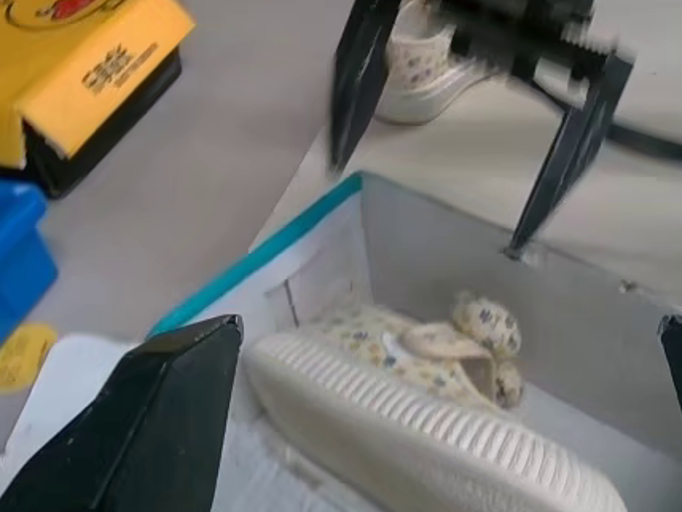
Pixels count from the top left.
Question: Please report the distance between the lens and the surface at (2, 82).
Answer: Approx. 43.8 cm.

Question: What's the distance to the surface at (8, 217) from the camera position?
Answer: Approx. 35.5 cm.

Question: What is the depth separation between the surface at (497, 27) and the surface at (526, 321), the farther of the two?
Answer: Approx. 5.3 cm.

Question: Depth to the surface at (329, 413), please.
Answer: Approx. 22.8 cm.

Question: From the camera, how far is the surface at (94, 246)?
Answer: Approx. 41.6 cm.

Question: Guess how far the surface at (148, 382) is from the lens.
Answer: Approx. 7.3 cm.

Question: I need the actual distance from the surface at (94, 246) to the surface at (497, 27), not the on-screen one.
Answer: Approx. 29.9 cm.

